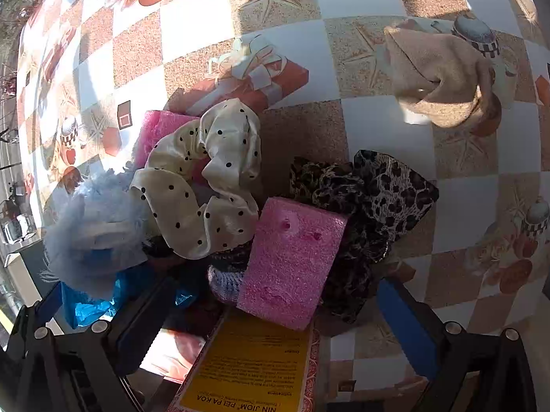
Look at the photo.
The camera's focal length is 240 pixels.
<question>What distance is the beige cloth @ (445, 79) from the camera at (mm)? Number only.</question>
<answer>84</answer>
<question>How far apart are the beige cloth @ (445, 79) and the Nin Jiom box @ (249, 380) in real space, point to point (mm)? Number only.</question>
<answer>185</answer>
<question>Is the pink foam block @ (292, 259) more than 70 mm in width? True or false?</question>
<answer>False</answer>
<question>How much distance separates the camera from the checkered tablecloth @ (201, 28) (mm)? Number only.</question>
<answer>148</answer>
